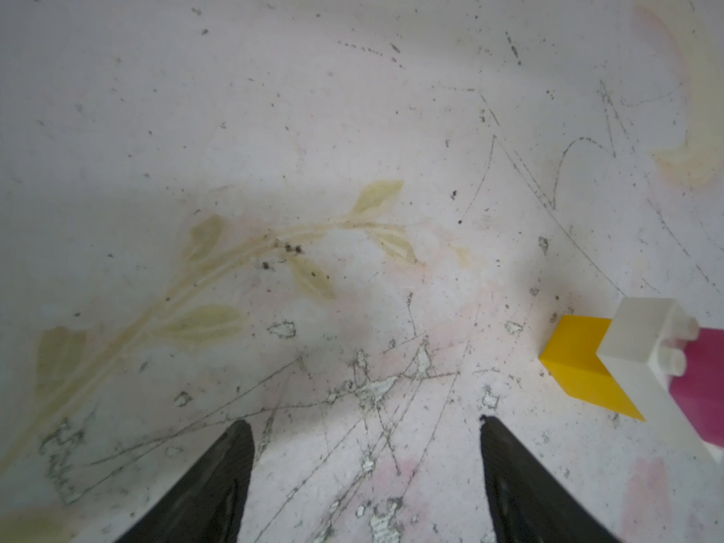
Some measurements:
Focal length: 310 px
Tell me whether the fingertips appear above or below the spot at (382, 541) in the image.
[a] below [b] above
[b]
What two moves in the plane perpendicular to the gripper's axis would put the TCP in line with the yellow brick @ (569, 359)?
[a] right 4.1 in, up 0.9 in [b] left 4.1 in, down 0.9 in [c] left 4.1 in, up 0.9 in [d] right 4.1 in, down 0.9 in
[d]
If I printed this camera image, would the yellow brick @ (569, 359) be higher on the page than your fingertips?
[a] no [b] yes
[b]
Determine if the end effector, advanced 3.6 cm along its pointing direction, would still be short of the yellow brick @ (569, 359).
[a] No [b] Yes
[b]
